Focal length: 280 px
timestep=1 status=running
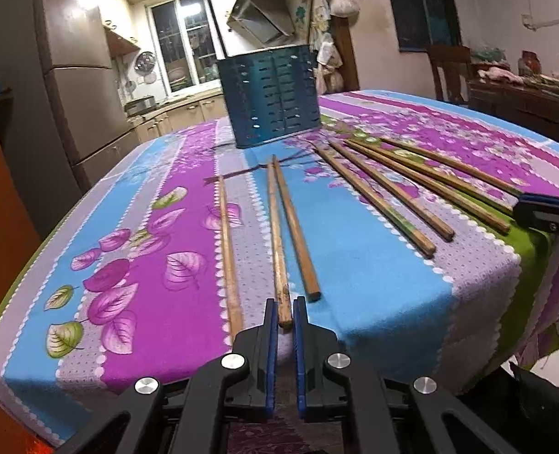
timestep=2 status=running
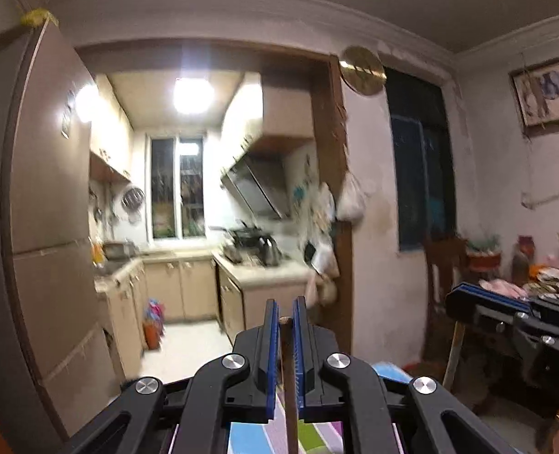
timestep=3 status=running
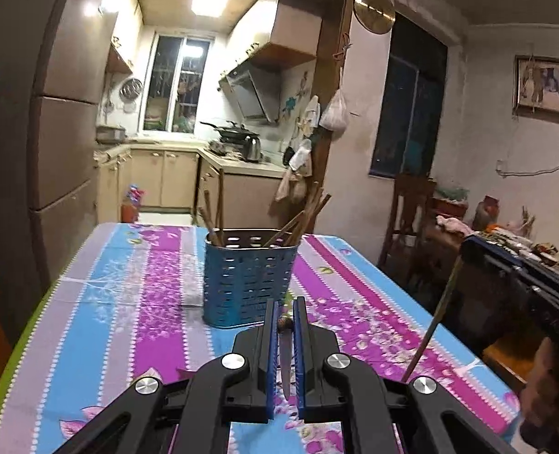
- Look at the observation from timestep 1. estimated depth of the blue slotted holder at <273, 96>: 379mm
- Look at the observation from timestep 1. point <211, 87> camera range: 3107mm
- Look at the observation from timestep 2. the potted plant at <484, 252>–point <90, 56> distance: 2828mm
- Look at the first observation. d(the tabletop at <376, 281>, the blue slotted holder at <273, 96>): 329mm
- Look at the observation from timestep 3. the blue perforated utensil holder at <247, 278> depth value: 411mm
